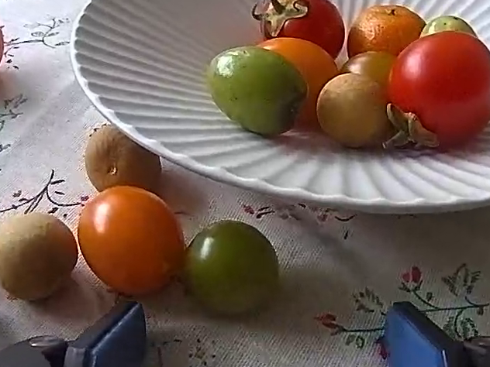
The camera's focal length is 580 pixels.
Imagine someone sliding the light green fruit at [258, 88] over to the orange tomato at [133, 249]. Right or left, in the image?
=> Left.
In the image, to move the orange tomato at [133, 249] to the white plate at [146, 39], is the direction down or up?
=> Up.
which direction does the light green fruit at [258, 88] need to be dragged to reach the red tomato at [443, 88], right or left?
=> Right.
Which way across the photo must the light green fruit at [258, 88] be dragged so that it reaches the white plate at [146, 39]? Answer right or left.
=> Left.
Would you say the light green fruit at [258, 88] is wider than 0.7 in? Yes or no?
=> Yes.
